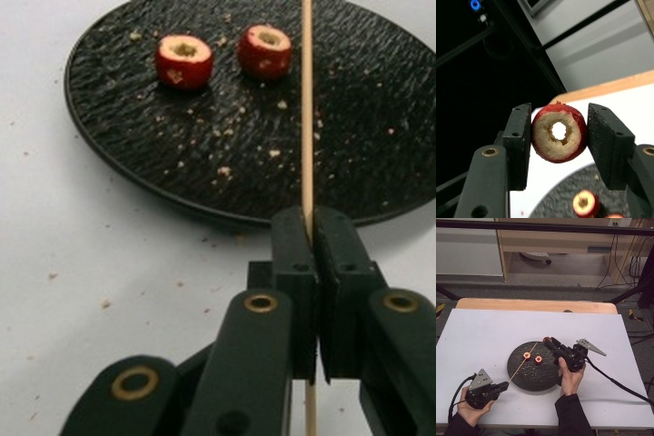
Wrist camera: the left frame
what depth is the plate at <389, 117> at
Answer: Approx. 0.204 meters.
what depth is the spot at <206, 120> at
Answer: Approx. 0.197 meters.
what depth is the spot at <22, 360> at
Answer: Approx. 0.136 meters.
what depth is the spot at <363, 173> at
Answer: Approx. 0.174 meters.
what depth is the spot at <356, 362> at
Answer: Approx. 0.074 meters.
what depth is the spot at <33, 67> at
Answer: Approx. 0.235 meters.
